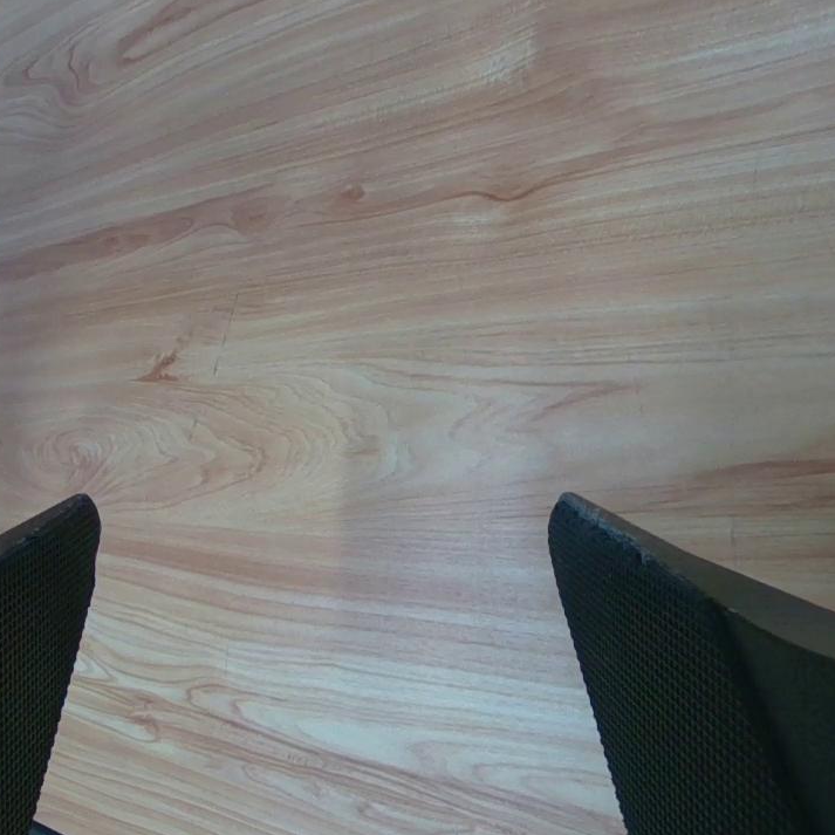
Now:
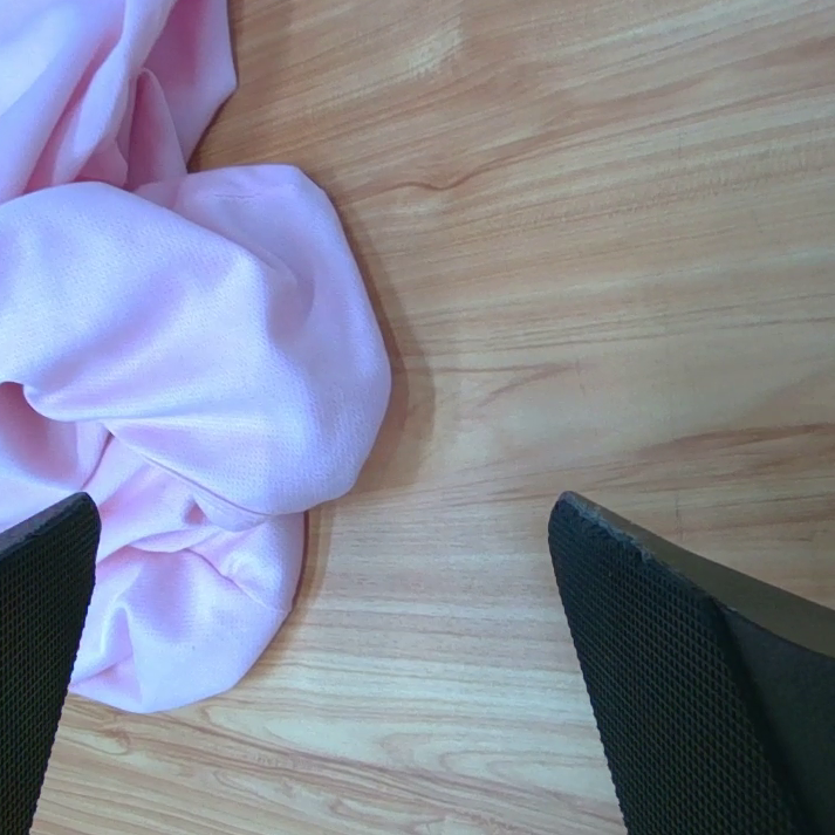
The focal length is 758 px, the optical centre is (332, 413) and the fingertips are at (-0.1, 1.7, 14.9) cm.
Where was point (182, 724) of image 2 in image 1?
[212, 716]
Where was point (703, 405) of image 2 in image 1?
[765, 433]
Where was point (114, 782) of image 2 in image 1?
[141, 769]
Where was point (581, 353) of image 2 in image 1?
[641, 372]
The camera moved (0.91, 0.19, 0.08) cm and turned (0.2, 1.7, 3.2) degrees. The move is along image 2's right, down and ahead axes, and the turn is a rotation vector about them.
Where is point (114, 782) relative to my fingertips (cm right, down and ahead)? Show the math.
Same point in image 1: (141, 769)
Lens distortion: small
Corrected for the turn = (141, 769) rotated by (-0.2, -1.7, -3.2) degrees = (137, 786)
Shift in x = 137 - 114 = 23 px
Pixels from centre = 137 - 332 = -195 px
Depth = (focal length * move right - pixels from centre * move ahead) / shift = (758 * 0.91 - (-195) * 0.08) / 23 = (689.78 - (-15.6)) / 23 = 705.38 / 23 = 30.7 cm
Right of the camera: about -8.9 cm
Down from the camera: about 15.1 cm
From the fingertips = (right, down, depth) - fingertips = (-8.9, 15.1, 30.7) - (-0.1, 1.7, 14.9) = (-8.8, 13.4, 15.8) cm
Between the fingers? no
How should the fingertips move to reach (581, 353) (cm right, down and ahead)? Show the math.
Same point in image 1: (641, 372)
Lens distortion: small
Corrected for the turn = (641, 372) rotated by (-0.2, -1.7, -3.2) degrees = (612, 359)
Shift in x = 612 - 581 = 31 px
Pixels from centre = 612 - 332 = 280 px
Depth = (focal length * move right - pixels from centre * move ahead) / shift = (758 * 0.91 - 280 * 0.08) / 31 = (689.78 - 22.4) / 31 = 667.38 / 31 = 21.5 cm
Right of the camera = (x - centre x) * depth / focal length = (581 - 332) * 21.5 / 758 = 7.1 cm
Down from the camera = (y - centre y) * depth / focal length = (353 - 413) * 21.5 / 758 = -1.7 cm
From the fingertips = (right, down, depth) - fingertips = (7.1, -1.7, 21.5) - (-0.1, 1.7, 14.9) = (7.2, -3.4, 6.6) cm
Between the fingers? no
